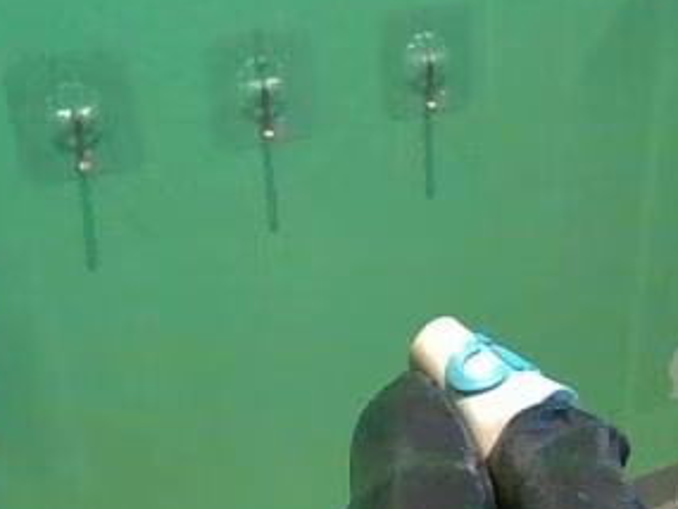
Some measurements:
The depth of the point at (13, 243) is 448 mm.
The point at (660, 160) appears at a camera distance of 612 mm.
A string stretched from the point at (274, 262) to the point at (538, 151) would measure 172 mm.
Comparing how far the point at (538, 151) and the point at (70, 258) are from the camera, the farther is the point at (538, 151).
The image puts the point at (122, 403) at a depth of 493 mm.
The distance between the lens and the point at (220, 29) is 465 mm.
